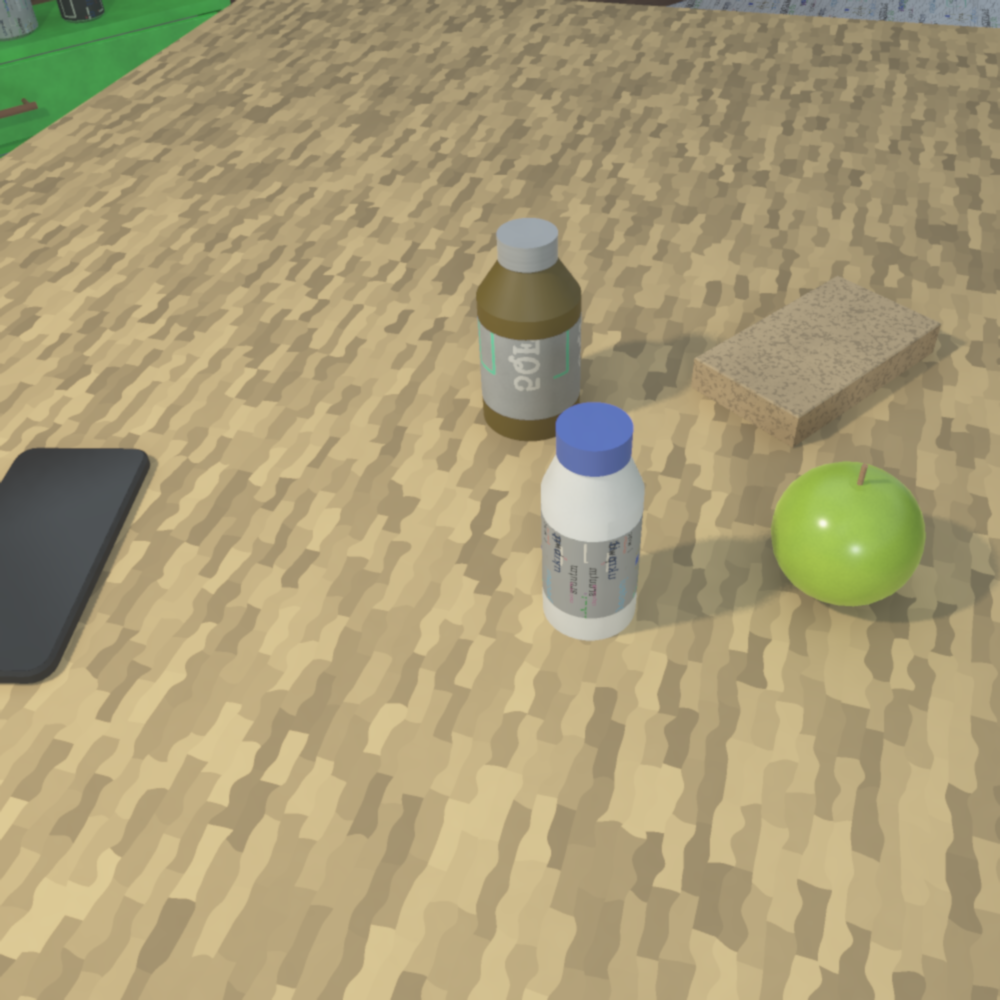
Depth difference? the phone near (57, 546) vs. the bottle near (591, 523). -> 0.094 meters.
camera to point (493, 371) distance pls -> 0.530 meters.
From the viewpoint of this shot, is the box near (814, 359) under 0.31 meters away? (yes/no) -> No.
So which is further, point (559, 585) or point (587, 344)? -> Point (587, 344).
Find the distance between point (525, 236) and the camera. -> 0.494 meters.
